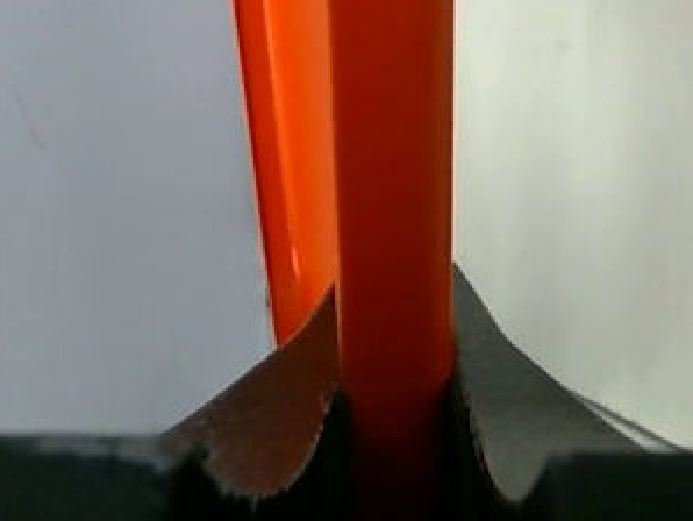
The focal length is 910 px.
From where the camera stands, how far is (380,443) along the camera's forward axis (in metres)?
0.097

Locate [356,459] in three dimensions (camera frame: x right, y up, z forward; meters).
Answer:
(0.001, -0.020, 0.096)

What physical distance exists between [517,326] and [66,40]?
0.455 meters

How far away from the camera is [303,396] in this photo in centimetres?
8.9

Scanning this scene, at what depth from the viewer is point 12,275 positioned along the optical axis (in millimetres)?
821

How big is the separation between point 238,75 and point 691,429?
1.788 feet

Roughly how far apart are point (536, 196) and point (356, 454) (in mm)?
500

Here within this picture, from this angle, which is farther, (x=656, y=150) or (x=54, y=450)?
(x=656, y=150)

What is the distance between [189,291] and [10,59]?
0.278 meters

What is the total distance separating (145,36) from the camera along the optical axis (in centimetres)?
81.7

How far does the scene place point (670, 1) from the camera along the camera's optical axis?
45.6cm

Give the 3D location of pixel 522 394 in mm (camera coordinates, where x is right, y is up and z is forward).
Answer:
(17, -13, 88)

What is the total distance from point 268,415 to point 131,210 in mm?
799

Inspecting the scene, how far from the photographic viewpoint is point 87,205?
83.6 centimetres

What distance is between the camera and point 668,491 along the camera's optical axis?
0.109 ft

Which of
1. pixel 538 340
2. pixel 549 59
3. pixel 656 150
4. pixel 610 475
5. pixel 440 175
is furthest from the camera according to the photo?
pixel 538 340

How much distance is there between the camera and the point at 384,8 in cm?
7.7

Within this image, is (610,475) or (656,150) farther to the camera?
(656,150)

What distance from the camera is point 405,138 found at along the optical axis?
0.270ft

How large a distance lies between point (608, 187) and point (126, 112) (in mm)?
474

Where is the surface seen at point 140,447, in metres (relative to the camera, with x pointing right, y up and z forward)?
(-0.008, -0.007, 0.037)

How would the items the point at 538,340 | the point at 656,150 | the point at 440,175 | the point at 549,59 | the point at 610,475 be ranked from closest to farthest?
the point at 610,475
the point at 440,175
the point at 656,150
the point at 549,59
the point at 538,340
